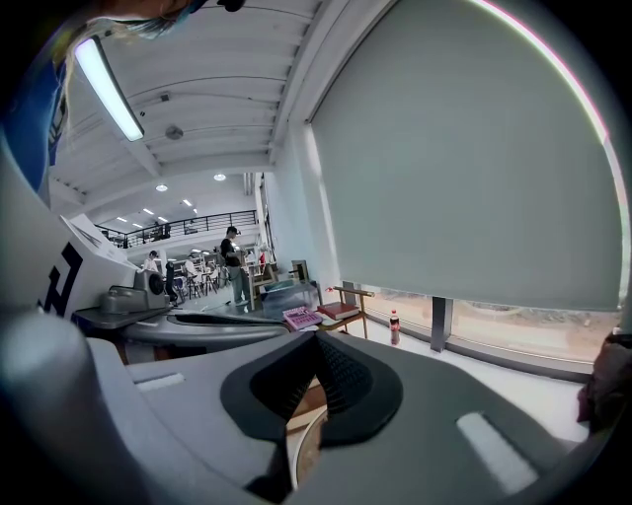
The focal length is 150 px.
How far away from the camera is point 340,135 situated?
3.327 feet

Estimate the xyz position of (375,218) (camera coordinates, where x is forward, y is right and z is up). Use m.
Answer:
(0.906, 0.382, 0.248)

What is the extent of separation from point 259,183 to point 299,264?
134.46 inches

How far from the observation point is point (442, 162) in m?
0.466

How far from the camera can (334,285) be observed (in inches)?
56.38

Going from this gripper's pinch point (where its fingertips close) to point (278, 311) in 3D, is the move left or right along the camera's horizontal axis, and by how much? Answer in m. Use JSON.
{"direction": "left", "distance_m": 0.323}

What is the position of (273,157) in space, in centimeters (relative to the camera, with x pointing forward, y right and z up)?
(217.9, -71.5, 166.5)

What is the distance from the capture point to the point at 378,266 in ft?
3.138

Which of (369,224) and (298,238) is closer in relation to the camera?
(369,224)

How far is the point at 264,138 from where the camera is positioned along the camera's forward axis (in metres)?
1.927

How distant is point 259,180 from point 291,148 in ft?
9.455

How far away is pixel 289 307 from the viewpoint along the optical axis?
1.304 m

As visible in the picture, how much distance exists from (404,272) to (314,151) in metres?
1.484

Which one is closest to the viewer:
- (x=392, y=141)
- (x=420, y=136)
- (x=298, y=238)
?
(x=420, y=136)

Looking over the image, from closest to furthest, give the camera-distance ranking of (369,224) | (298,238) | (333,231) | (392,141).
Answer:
1. (392,141)
2. (369,224)
3. (333,231)
4. (298,238)

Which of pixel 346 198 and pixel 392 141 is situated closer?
pixel 392 141

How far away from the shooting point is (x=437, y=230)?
1.862 feet

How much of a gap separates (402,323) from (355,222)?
821 mm

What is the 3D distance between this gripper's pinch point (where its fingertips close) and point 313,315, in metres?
0.814

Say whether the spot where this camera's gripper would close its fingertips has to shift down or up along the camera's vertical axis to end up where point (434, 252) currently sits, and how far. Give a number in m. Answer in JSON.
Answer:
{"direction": "up", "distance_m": 0.077}

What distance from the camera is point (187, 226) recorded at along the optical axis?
356.8cm

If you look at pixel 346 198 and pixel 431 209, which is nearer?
pixel 431 209

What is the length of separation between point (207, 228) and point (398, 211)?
4654 mm

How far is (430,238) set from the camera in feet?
2.001

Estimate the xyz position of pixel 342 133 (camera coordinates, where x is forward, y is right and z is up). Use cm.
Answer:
(98.8, 20.8, 98.5)

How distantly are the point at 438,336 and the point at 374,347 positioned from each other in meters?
0.921

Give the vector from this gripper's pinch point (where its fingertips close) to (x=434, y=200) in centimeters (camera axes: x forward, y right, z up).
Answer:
(44.4, 54.4, 30.8)
